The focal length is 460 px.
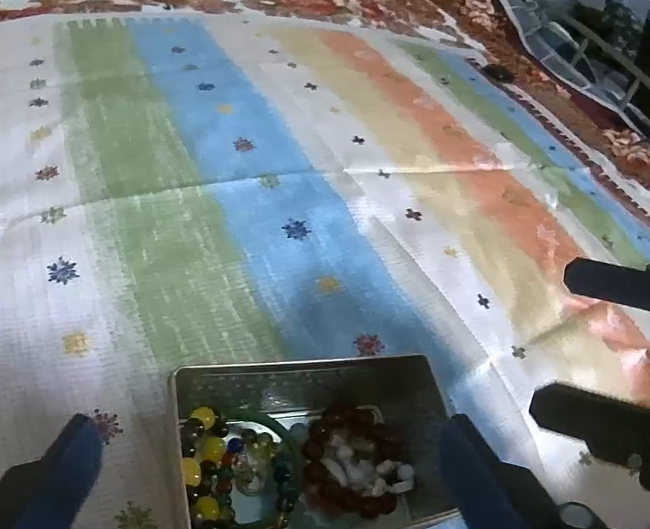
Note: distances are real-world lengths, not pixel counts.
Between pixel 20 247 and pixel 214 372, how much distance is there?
0.193 m

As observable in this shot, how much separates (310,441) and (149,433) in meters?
0.094

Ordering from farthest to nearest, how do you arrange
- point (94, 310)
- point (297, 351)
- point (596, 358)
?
point (596, 358) → point (297, 351) → point (94, 310)

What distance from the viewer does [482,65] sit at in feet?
3.235

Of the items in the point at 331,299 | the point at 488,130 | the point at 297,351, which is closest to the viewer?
the point at 297,351

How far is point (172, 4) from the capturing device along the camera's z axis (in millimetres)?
656

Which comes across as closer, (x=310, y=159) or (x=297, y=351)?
(x=297, y=351)

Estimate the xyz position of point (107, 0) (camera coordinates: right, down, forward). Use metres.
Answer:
(-0.343, -0.451, 0.609)

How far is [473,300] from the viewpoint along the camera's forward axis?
15.77 inches

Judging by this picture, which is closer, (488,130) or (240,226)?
(240,226)

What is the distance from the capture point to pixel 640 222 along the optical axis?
685 mm

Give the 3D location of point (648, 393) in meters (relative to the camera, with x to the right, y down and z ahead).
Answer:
(0.362, 0.129, 0.397)

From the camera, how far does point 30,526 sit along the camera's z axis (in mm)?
62

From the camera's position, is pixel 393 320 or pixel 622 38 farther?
pixel 622 38

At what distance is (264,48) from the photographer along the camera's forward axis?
0.622 m

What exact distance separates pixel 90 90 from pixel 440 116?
1.579ft

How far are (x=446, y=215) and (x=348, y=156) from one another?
122mm

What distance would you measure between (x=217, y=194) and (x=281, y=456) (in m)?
0.230

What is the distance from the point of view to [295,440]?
9.94 inches

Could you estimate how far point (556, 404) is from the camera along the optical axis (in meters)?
0.124

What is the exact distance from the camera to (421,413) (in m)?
0.249

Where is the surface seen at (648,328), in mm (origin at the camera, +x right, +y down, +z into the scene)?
(416, 70, 474)

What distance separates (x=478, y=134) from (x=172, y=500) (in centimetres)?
64.1
